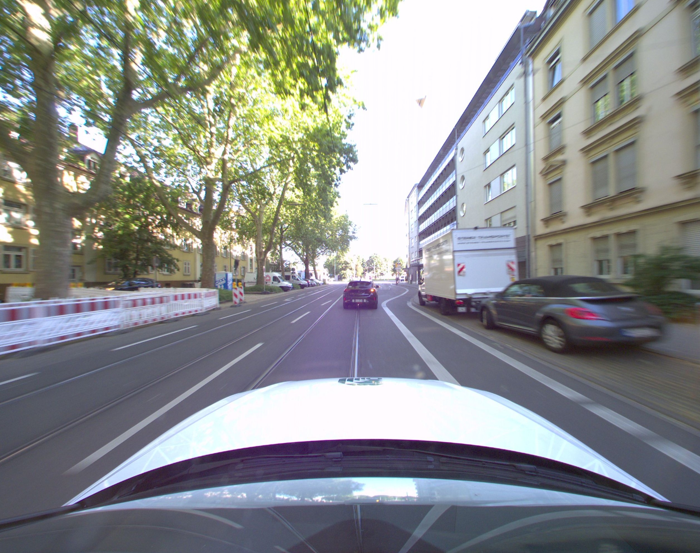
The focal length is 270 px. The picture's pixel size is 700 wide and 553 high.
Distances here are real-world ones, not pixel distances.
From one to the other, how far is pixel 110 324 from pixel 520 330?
11306mm

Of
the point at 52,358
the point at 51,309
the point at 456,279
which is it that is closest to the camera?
the point at 52,358

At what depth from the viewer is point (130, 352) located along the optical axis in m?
5.83

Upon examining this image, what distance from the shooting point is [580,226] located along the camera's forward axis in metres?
12.3

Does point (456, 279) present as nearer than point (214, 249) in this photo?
Yes

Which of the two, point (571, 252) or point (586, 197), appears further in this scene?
point (571, 252)

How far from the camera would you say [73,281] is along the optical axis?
34.1ft

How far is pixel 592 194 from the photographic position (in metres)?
11.9

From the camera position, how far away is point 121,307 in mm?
8523

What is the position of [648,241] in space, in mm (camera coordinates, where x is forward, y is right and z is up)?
(9503, 10857, 1245)

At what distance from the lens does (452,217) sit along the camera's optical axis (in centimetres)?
3496

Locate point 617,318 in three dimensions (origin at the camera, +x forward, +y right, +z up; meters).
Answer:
(4.57, 4.67, -0.72)

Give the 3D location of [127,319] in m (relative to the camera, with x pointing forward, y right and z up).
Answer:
(8.67, -6.98, -1.34)

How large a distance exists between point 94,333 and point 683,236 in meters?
18.1

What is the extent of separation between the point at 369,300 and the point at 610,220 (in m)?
10.6

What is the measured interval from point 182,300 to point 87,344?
174 inches

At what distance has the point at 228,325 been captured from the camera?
9084 mm

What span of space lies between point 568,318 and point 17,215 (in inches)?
1183

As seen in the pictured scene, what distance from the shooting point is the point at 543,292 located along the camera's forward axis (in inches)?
224

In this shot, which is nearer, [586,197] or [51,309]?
[51,309]

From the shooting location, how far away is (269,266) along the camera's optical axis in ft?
216

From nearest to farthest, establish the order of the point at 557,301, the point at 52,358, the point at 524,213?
the point at 557,301, the point at 52,358, the point at 524,213

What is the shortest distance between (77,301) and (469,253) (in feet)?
40.5
